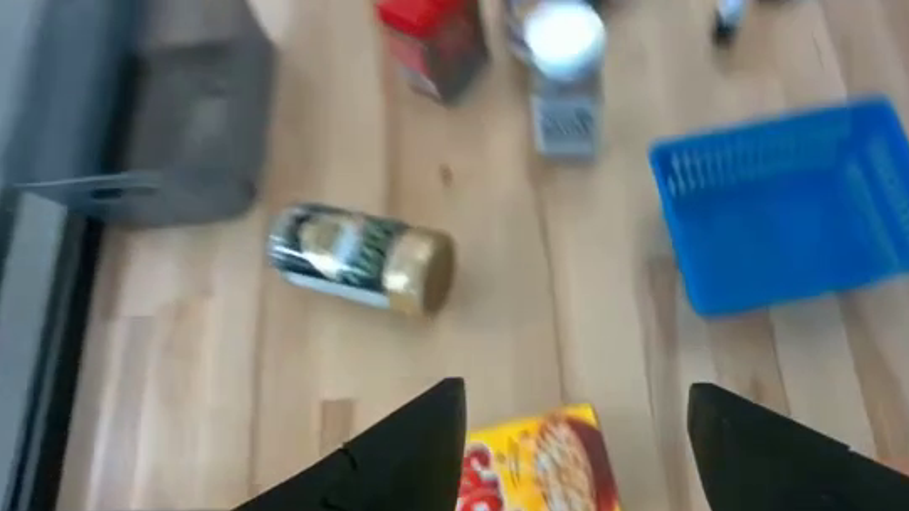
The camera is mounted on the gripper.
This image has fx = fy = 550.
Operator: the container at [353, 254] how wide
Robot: 5.1 centimeters
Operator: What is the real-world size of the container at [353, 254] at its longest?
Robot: 11.0 centimeters
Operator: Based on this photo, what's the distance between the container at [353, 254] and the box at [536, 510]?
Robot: 17.5 centimeters
